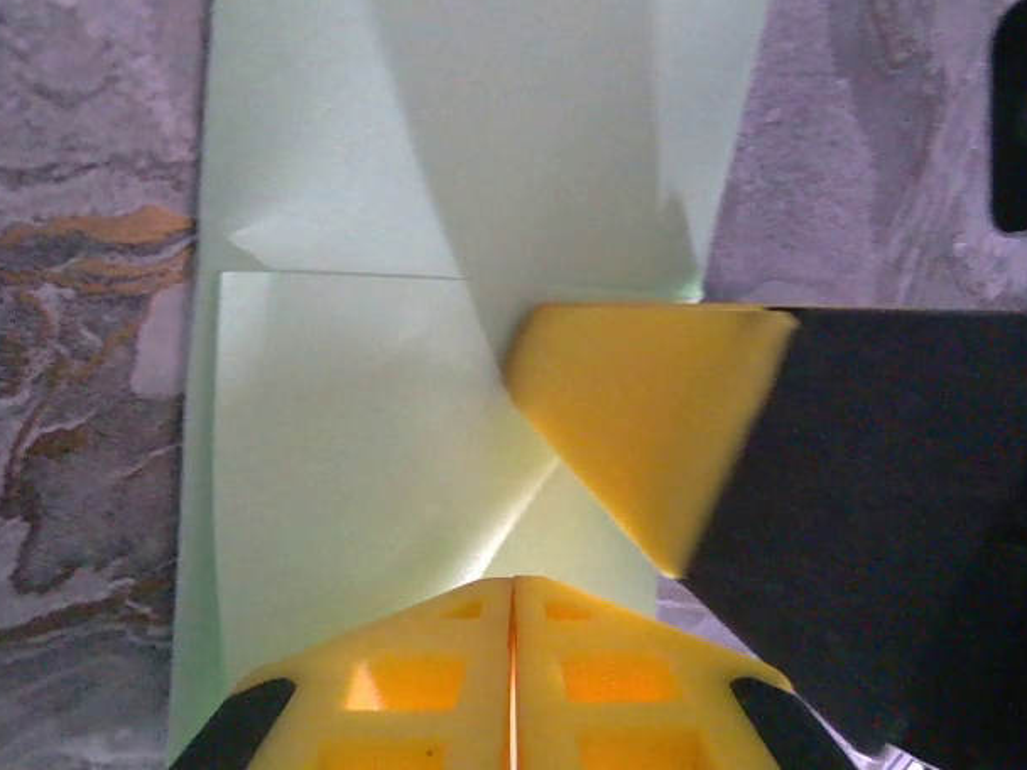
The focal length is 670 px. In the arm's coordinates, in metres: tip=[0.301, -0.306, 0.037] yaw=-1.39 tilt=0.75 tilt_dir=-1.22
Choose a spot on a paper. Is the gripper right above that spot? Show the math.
Paper: at (360, 434)
Spot straight below the gripper: (436, 560)
Error right in the image ≈ -0.012 m
Error up in the image ≈ 0.026 m
Image right, in the arm's axes = (cos(yaw), sin(yaw)) = (cos(-1.39), sin(-1.39)) = (0.180, -0.984)
Image up, in the arm's axes = (-sin(yaw), cos(yaw)) = (0.984, 0.180)
Move = error right × image right + error up × image up = -0.012 × (0.180, -0.984) + 0.026 × (0.984, 0.180) = (0.023, 0.016) m
Goal = tip + move = (0.301, -0.306) + (0.023, 0.016) = (0.324, -0.290) m
Length of the move = √(0.023² + 0.016²) = 0.028 m
Lined up (within 0.02 m)? 0.028 ≥ 0.02, so no
